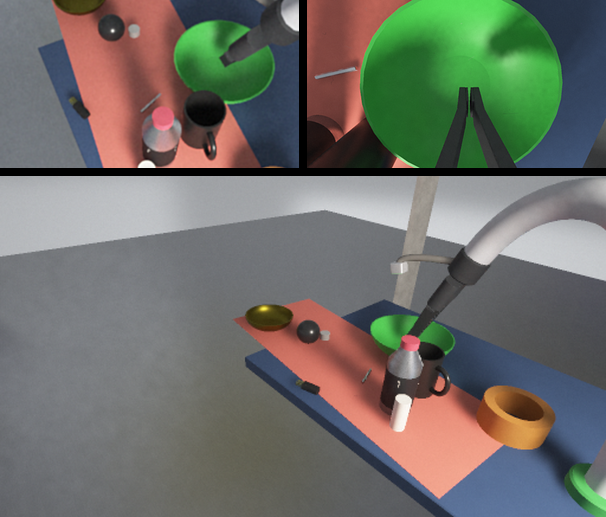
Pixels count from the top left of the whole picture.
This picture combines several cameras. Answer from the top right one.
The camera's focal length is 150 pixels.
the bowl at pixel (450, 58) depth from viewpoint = 17 cm
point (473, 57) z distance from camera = 17 cm
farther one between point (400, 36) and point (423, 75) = Point (423, 75)
